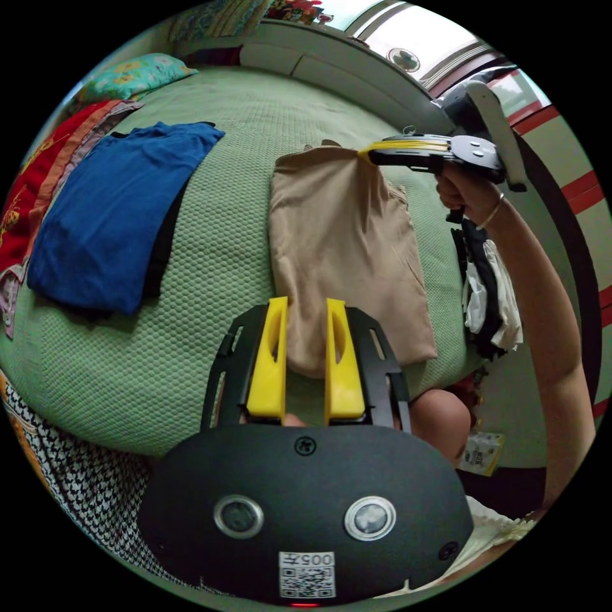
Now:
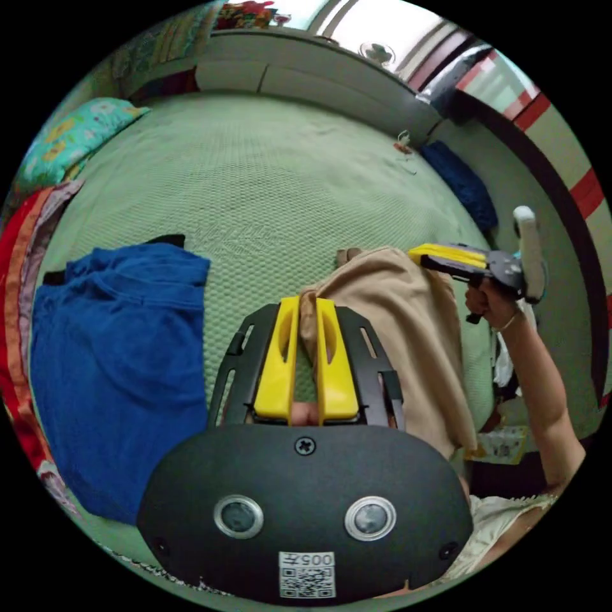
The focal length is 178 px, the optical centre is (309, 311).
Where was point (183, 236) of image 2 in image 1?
[214, 124]
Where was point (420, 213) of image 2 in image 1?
[398, 170]
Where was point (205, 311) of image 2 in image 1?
[213, 148]
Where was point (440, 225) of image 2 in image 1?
[419, 186]
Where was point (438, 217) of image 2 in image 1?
[420, 183]
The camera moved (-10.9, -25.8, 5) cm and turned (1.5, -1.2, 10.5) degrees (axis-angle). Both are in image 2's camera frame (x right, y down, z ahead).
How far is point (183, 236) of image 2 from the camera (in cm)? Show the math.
Match in image 1: (214, 124)
Lens distortion: too large to triangulate
Depth by eye ~ 18.3 cm
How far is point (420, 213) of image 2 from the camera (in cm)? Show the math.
Match in image 1: (398, 170)
Lens distortion: too large to triangulate
Depth by eye ~ 45.6 cm
